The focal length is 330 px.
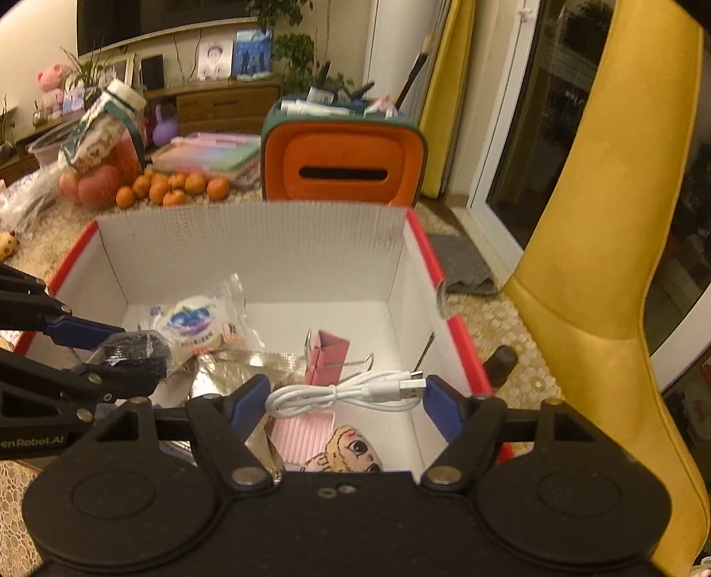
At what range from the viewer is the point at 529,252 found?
371mm

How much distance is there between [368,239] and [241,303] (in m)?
0.120

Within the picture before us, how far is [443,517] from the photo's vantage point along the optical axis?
4.5 centimetres

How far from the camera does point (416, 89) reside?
1.224 m

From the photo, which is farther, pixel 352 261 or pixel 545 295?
pixel 545 295

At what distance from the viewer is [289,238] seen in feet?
0.872

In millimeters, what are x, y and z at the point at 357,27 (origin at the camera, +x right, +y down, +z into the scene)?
(46, -1377, 1218)

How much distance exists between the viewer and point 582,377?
0.300 m

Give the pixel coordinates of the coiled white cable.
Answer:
(350, 392)

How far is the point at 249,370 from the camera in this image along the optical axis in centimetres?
22.1

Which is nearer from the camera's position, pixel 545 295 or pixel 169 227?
pixel 169 227

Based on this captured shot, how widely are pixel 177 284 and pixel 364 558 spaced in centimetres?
30.1

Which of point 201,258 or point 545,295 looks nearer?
point 201,258

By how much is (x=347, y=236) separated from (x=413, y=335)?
97 millimetres

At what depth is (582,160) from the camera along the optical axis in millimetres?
269

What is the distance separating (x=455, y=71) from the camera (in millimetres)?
1071

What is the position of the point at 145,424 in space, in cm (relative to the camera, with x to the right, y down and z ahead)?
(-5.1, 3.0, 6.8)

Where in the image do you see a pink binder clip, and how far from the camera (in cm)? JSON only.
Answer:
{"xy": [326, 362], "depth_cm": 23.0}

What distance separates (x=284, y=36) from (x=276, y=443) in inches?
67.99
